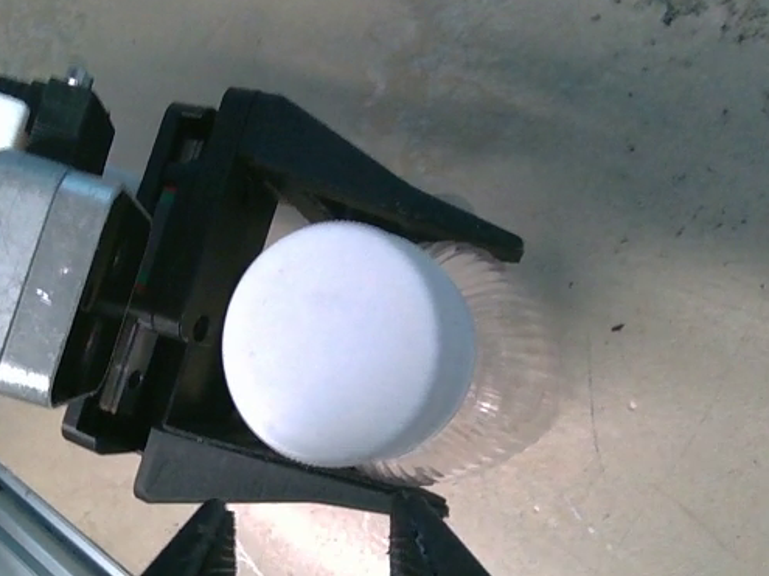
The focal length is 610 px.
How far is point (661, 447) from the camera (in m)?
0.25
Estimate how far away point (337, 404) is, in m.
0.09
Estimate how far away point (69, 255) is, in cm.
10.1
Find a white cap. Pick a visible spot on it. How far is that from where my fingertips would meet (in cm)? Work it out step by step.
Where the fingertips would meet: at (312, 528), depth ≈ 9.6 cm
White cap: at (350, 333), depth ≈ 9.2 cm
Forward = object depth − fingertip depth = 9.2 − 9.6 = -0.4 cm
Right of the fingertips ≈ 0.6 cm
Down from the fingertips ≈ -3.1 cm
Straight-line distance = √(forward² + right² + down²) = √((-0.4)² + 0.6² + (-3.1)²) = 3.2 cm
